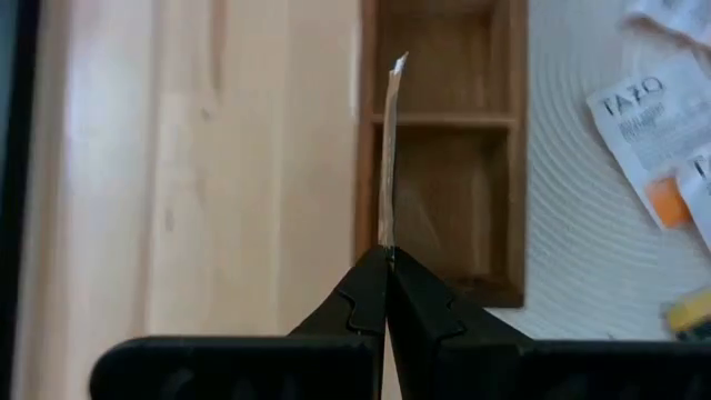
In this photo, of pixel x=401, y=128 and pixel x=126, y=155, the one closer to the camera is pixel x=401, y=128.
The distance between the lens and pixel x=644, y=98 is 20 cm.
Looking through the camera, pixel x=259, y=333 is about 22 cm away.
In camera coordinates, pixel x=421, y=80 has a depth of 21 cm.
